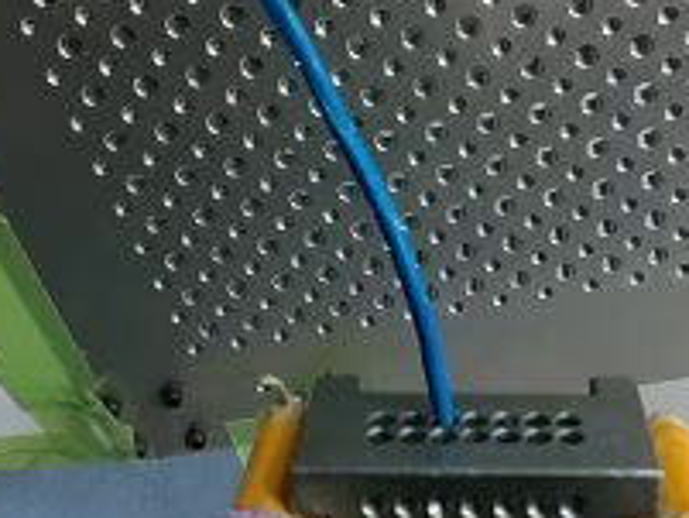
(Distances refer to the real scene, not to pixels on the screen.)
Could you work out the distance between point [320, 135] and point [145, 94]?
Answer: Roughly 0.063 m
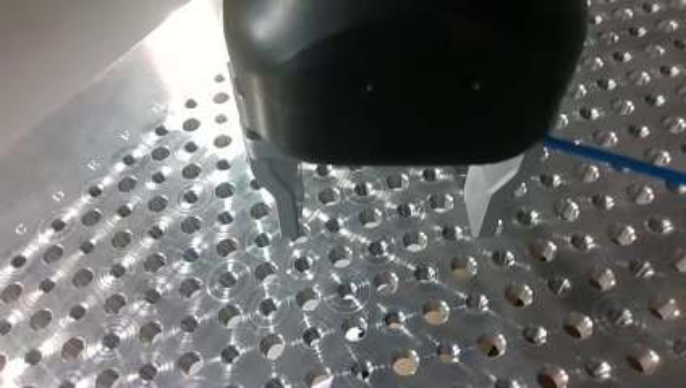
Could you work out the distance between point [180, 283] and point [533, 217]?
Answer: Roughly 0.133 m
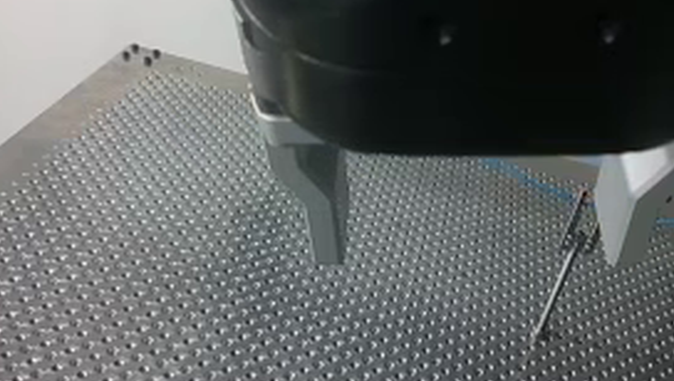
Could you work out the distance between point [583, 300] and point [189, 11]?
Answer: Roughly 1.034 m
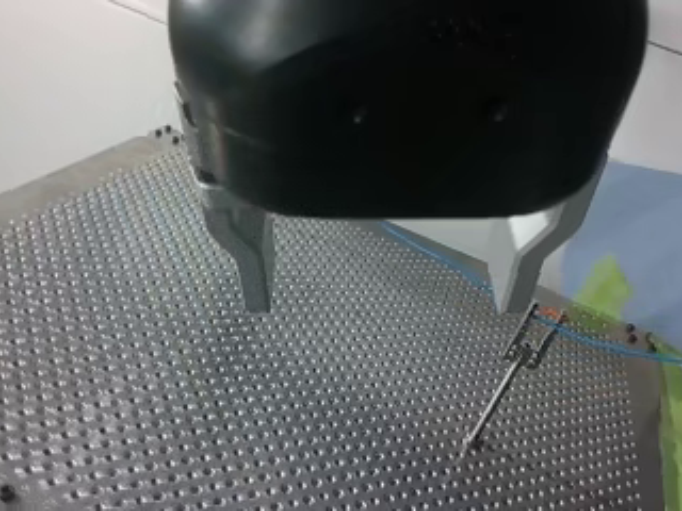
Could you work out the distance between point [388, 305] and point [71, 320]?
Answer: Roughly 0.367 m
